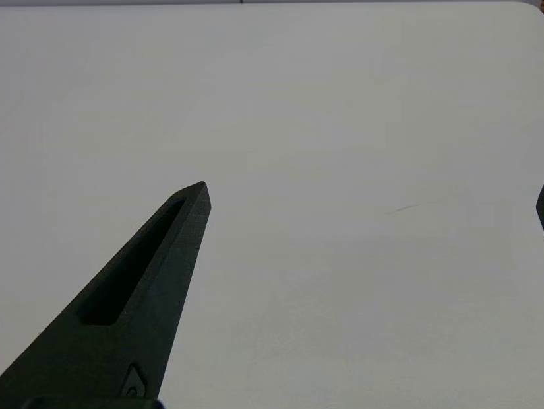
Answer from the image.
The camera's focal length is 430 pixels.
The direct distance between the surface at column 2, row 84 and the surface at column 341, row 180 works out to 41.2 centimetres.
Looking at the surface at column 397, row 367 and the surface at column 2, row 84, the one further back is the surface at column 2, row 84.
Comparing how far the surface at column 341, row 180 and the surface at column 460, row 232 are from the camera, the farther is the surface at column 341, row 180.
